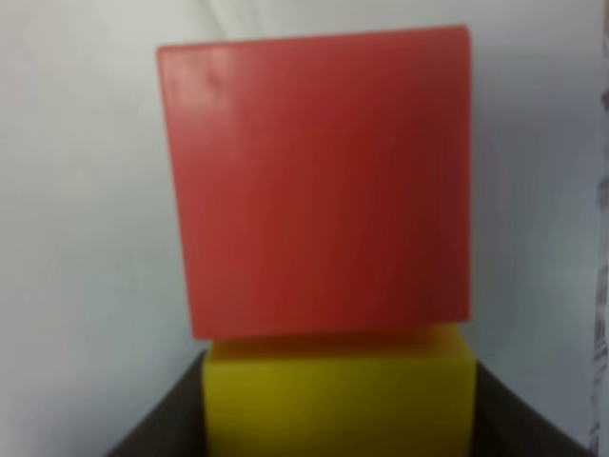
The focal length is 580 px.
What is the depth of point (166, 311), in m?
0.12
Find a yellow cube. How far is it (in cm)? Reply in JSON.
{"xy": [338, 395], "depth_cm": 9.1}
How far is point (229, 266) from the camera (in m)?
0.08
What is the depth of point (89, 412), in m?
0.09
